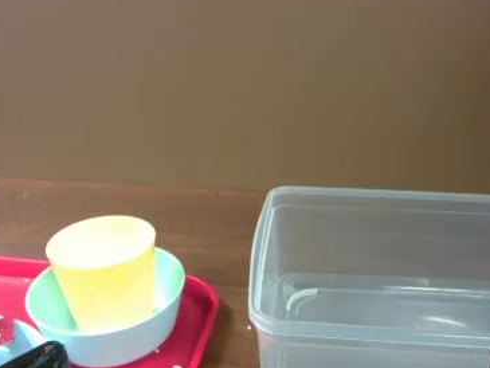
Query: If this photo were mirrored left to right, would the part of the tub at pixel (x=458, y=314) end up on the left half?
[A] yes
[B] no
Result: [A] yes
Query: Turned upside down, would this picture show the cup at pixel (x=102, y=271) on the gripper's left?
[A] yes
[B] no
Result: [B] no
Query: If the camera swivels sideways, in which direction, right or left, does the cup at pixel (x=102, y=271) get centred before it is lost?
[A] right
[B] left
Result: [B] left
